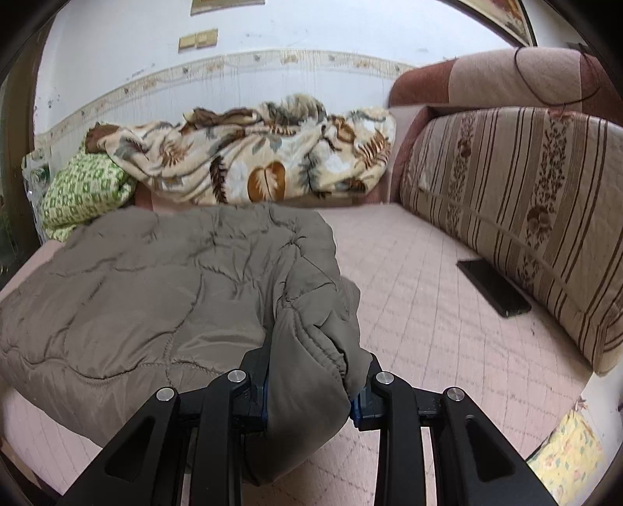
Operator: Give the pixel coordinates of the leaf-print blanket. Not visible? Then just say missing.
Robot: 273,155
